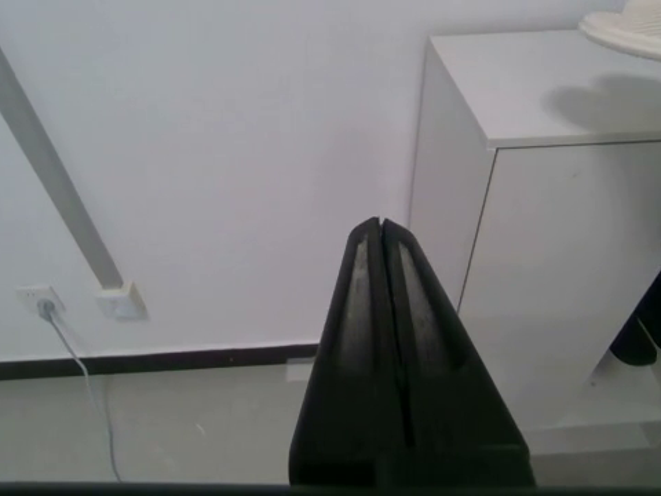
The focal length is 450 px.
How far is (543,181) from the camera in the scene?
0.34 m

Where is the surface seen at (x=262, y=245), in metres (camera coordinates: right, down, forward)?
(-0.105, -0.003, 0.715)

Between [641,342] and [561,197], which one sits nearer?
[561,197]

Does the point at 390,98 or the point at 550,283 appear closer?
the point at 550,283

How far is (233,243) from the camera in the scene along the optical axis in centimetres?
70.7

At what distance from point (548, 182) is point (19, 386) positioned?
1.04 meters

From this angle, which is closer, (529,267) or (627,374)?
(529,267)

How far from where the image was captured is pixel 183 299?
0.79m

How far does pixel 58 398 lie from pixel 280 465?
47.0cm

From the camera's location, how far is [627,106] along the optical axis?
1.122ft

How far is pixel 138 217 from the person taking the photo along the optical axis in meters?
0.66

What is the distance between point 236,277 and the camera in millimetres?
761

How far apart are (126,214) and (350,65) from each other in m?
0.38

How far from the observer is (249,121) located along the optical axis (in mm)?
567

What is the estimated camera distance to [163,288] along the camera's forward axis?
771 millimetres

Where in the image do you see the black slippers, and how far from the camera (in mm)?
[660,324], 610 mm

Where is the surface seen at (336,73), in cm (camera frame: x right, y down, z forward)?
(0.8, -20.2, 53.0)

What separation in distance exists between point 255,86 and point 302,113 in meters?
0.06
